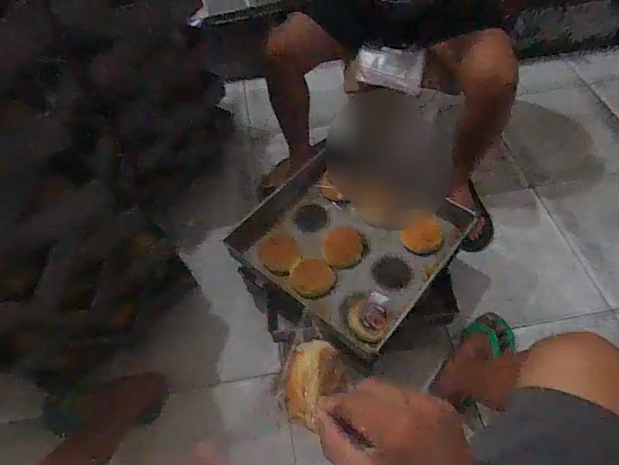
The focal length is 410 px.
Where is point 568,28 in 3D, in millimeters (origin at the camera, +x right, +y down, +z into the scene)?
(1003, -786, 1608)

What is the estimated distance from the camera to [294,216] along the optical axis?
3.311ft

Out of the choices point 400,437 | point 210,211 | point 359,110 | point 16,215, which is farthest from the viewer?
point 210,211

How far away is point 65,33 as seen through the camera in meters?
0.747

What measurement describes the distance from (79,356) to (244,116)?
36.88 inches

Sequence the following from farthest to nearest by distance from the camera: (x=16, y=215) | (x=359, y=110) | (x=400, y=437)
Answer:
(x=359, y=110) > (x=16, y=215) > (x=400, y=437)

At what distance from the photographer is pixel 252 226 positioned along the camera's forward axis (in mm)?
966

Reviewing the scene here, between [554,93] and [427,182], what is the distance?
2.507 ft

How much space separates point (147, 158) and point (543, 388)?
93.9 centimetres

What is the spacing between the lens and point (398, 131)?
3.477 ft

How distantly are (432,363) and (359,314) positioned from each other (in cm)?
18.2

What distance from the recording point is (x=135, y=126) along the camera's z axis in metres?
0.973

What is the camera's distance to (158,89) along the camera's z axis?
3.322 ft

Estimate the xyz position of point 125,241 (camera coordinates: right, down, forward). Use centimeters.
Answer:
(-40.7, 2.1, 91.0)

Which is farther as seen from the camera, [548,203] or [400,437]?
[548,203]

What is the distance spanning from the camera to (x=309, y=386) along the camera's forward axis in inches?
14.99

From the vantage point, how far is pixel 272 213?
99.0cm

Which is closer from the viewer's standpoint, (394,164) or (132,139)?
(132,139)

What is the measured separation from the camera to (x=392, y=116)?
105.0 centimetres

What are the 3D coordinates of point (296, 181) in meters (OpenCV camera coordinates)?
(-0.032, -0.127, 1.018)

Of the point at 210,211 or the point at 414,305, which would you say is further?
the point at 210,211

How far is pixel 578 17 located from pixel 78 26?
5.634 ft

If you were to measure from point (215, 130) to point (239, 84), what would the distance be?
14.25 inches
